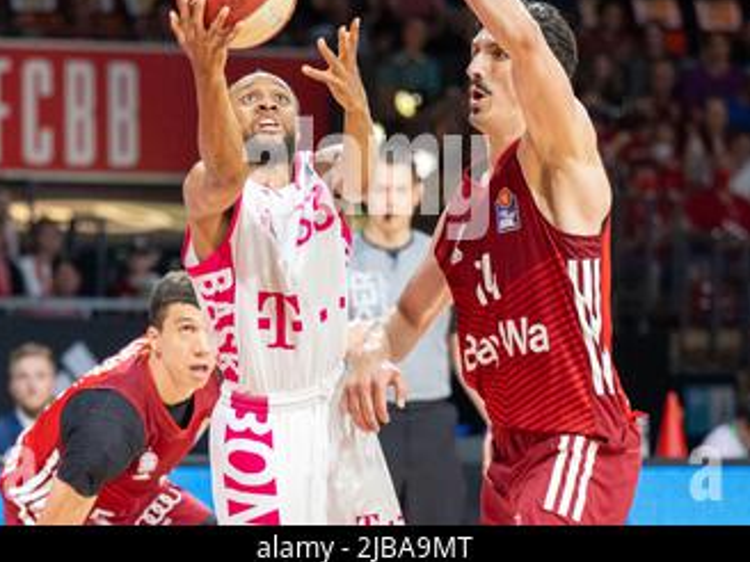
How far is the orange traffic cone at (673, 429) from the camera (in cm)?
1174.6
